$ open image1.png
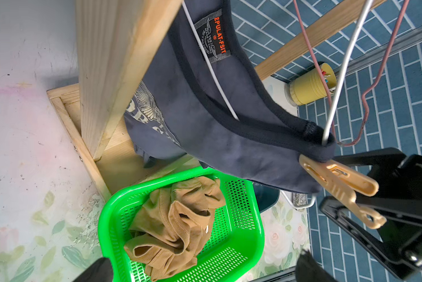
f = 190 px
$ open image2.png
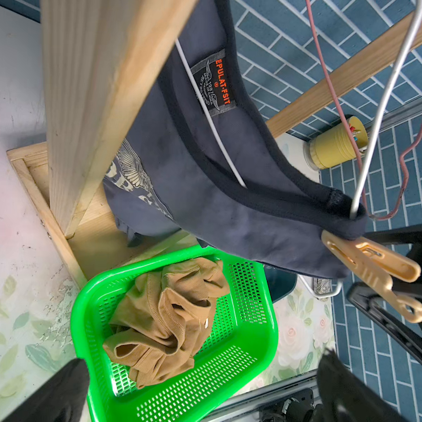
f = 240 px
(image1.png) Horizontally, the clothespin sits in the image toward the right.
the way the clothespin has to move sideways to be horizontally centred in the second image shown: left.
